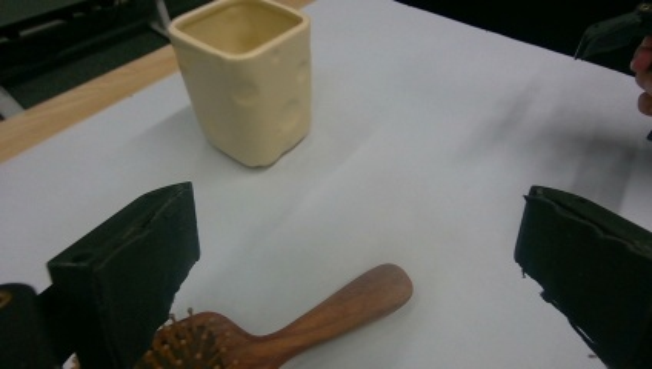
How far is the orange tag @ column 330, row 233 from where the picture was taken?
not in frame
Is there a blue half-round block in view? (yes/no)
no
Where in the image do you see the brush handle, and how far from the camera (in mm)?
column 339, row 306, 206 millimetres
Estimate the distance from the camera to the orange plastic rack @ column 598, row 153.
orange plastic rack not visible
